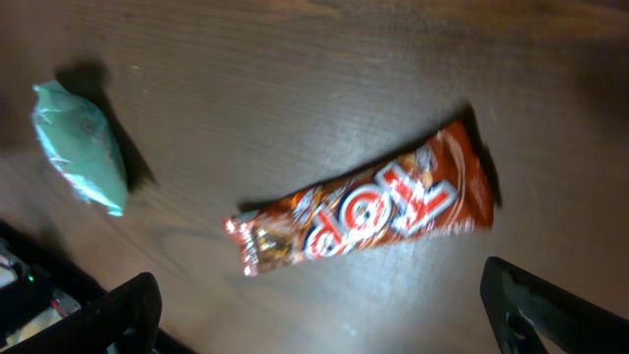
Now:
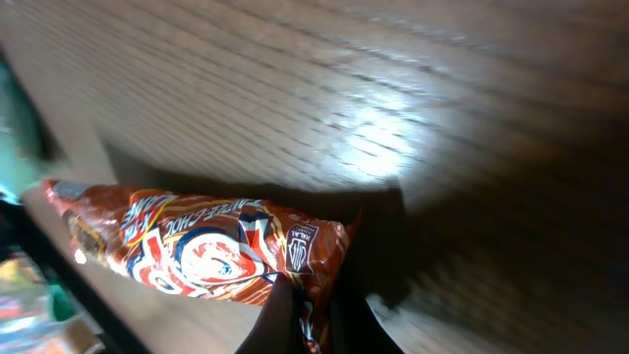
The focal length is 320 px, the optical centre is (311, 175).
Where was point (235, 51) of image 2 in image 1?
[326, 67]
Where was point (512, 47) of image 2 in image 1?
[452, 46]
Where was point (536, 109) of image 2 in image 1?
[464, 66]
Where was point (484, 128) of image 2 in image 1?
[448, 77]
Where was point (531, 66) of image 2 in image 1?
[459, 51]
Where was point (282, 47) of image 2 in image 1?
[354, 61]
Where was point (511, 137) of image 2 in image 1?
[458, 78]
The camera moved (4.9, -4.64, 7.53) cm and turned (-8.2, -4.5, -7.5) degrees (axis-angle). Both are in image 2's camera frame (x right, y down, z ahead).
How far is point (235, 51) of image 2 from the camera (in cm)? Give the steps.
In image 1: (326, 67)
Lens distortion: small
With the camera's turn undone = (326, 67) rotated by (8.2, 4.5, 7.5) degrees = (371, 17)
Shift in x = 371 - 235 = 136 px
Pixels from centre = 371 - 311 = 60 px
Depth = (focal length × move right - pixels from centre × move ahead) / shift = (320 × 4.9 - 60 × 7.53) / 136 = (1568 - 451.8) / 136 = 1116.2 / 136 = 8.2 cm
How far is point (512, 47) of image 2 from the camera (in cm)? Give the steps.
In image 1: (452, 46)
Lens distortion: small
With the camera's turn undone = (452, 46) rotated by (8.2, 4.5, 7.5) degrees = (515, 6)
Shift in y = 6 - 47 = -41 px
Pixels from centre = 6 - 175 = -169 px
Depth = (focal length × move down - pixels from centre × move ahead) / shift = (320 × (-4.64) - (-169) × 7.53) / (-41) = (-1484.8 - (-1272.57)) / (-41) = -212.23 / (-41) = 5.2 cm
